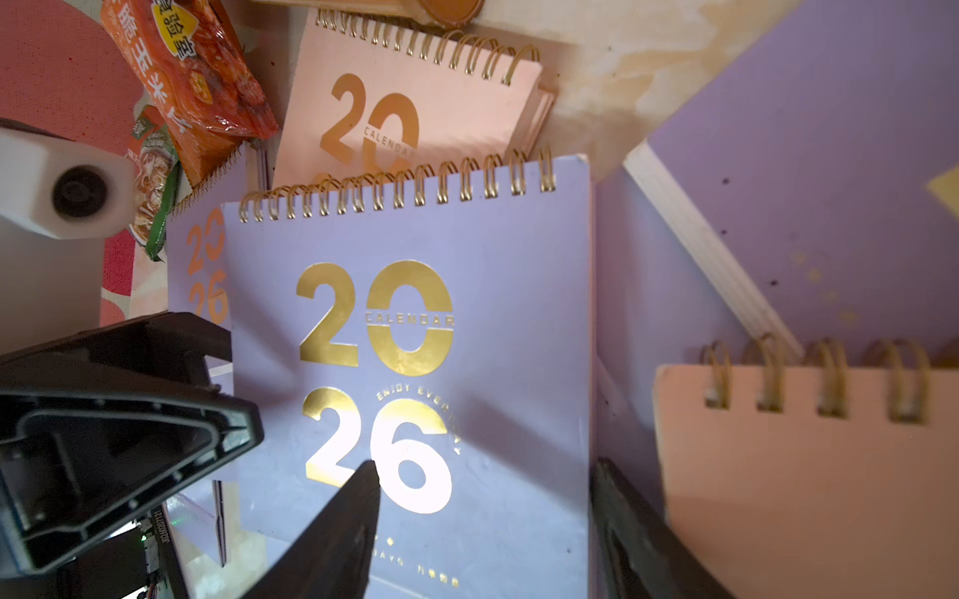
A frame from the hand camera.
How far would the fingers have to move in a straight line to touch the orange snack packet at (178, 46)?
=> The fingertips are 27.8cm from the orange snack packet at (178, 46).
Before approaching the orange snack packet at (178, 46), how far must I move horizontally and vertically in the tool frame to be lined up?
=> The in-plane displacement from the gripper axis to the orange snack packet at (178, 46) amounts to 18.2cm to the left and 11.9cm up.
